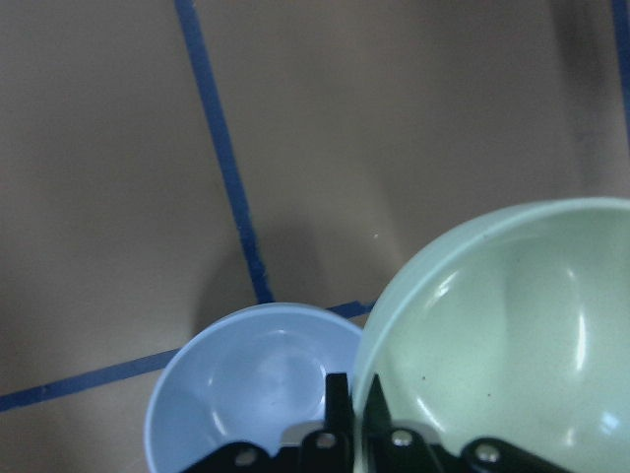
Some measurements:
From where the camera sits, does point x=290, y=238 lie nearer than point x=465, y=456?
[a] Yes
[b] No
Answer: [b] No
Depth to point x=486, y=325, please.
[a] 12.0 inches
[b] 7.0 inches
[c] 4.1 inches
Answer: [b] 7.0 inches
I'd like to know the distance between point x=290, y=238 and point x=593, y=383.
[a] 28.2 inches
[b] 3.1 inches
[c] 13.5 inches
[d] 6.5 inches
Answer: [d] 6.5 inches
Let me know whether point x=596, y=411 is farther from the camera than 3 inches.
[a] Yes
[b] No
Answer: [a] Yes
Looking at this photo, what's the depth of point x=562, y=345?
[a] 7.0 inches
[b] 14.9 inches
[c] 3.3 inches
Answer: [a] 7.0 inches
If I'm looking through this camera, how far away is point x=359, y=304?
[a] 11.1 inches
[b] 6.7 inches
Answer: [a] 11.1 inches
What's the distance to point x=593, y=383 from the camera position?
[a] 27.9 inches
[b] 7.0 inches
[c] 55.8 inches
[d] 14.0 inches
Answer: [b] 7.0 inches
